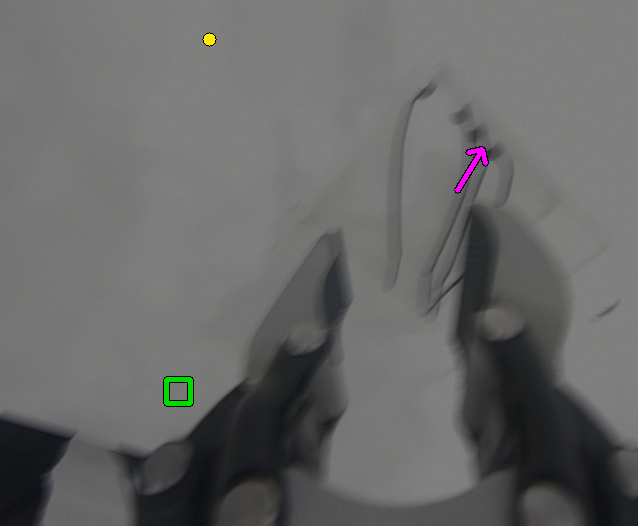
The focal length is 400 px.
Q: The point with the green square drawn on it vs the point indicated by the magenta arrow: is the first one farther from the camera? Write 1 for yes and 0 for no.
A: 1
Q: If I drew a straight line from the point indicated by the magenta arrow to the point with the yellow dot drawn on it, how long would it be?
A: 11.8 cm
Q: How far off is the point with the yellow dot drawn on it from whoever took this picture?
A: 16.0 cm
